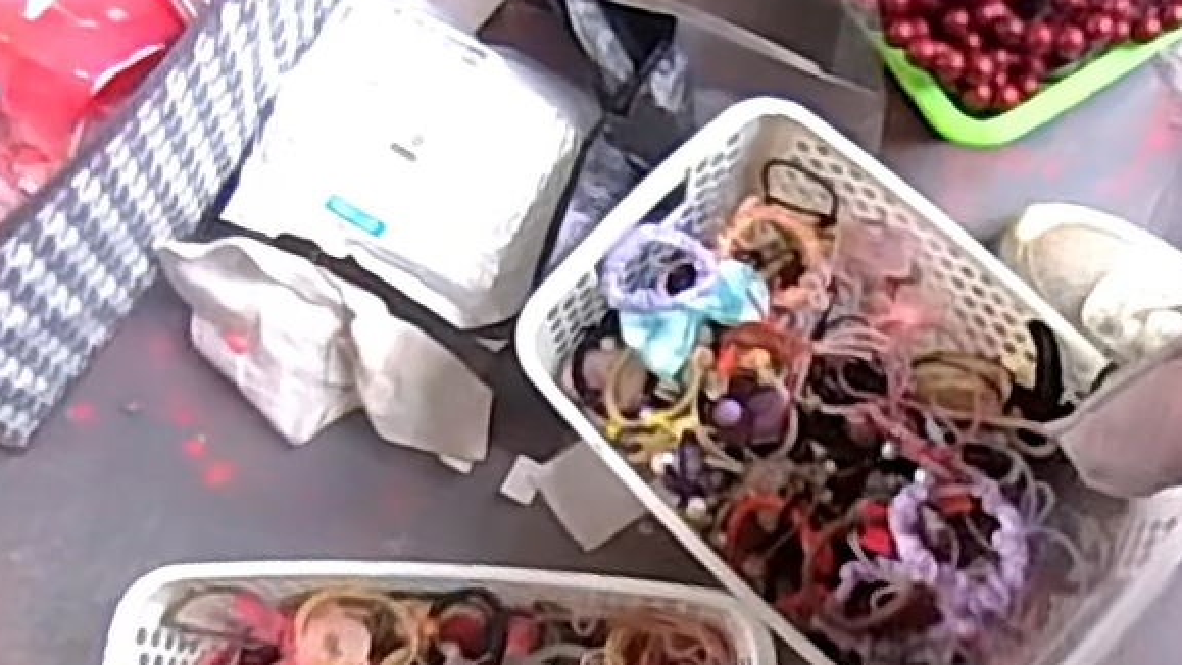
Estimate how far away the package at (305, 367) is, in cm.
70.9
